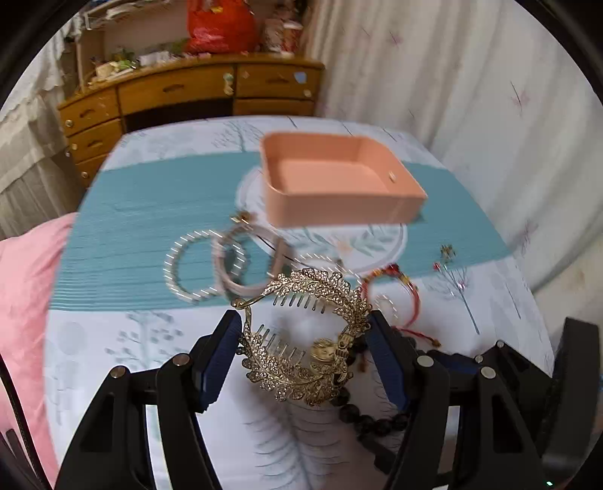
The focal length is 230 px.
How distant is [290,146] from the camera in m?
0.283

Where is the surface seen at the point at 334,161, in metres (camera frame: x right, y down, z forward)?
(0.051, -0.137, 0.315)

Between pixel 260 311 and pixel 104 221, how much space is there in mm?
218

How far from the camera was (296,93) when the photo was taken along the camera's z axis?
784 mm

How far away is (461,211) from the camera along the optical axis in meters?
0.320

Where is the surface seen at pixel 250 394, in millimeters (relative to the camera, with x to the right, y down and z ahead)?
(-35, 97, 139)

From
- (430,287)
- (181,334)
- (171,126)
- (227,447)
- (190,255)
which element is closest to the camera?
(227,447)

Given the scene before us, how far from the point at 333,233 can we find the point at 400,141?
1.161 feet

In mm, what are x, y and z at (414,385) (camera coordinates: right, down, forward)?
(40, 45, 64)

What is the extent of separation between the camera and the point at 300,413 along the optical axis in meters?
0.136

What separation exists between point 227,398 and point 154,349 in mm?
68

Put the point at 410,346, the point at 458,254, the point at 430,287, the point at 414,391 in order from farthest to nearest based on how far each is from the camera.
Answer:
1. the point at 458,254
2. the point at 430,287
3. the point at 410,346
4. the point at 414,391

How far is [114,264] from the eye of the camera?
0.573 ft

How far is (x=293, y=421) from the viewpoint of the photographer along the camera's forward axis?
132 millimetres

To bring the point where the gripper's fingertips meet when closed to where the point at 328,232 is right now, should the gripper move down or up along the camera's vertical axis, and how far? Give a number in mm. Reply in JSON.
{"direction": "up", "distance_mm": 59}

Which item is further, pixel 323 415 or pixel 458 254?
pixel 458 254

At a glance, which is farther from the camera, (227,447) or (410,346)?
(227,447)

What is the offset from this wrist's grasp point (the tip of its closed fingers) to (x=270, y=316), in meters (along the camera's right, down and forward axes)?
(-0.022, 0.012, 0.046)

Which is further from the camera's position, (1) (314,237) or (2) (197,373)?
(1) (314,237)

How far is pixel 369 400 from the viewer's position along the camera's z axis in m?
0.147

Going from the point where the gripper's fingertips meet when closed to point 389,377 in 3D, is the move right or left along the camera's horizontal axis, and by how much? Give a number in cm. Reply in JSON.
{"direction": "right", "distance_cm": 3.5}

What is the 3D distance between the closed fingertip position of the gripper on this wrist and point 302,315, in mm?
52

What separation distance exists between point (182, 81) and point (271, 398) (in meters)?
0.981

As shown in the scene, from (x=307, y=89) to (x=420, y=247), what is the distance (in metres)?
0.865

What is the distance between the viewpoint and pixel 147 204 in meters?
0.223

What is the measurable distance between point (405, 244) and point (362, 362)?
145mm

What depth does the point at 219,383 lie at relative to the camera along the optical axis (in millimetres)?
78
